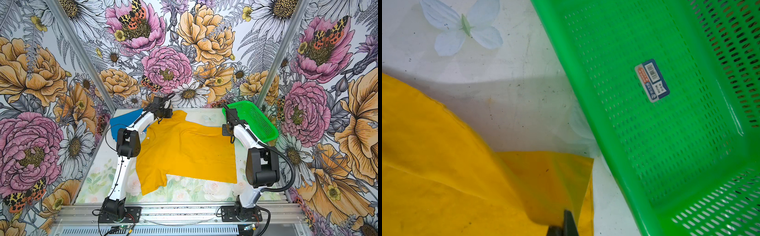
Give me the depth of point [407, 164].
~16.3 cm

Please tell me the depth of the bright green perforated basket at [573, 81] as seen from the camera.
~11.9 cm

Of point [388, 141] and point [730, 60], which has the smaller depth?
Point [388, 141]

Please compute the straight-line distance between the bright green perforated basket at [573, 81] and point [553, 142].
~10.6 cm

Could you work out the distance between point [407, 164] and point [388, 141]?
~3.3 cm

